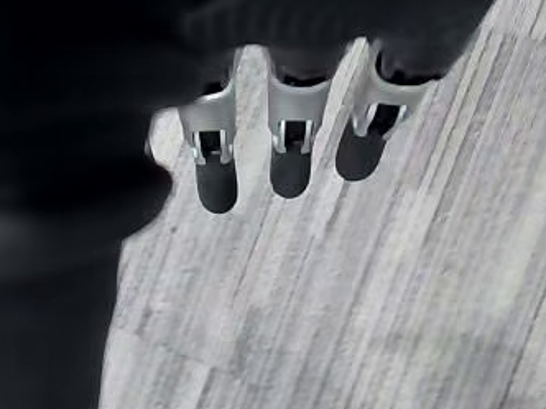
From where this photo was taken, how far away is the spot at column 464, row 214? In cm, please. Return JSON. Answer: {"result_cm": 54.4}
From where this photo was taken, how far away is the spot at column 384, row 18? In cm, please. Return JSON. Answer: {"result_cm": 7.9}
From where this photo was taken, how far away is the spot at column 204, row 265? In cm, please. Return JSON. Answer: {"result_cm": 55.9}
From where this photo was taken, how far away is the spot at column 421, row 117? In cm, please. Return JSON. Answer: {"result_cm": 57.5}
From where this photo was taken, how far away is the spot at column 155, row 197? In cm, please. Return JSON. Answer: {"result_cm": 6.4}
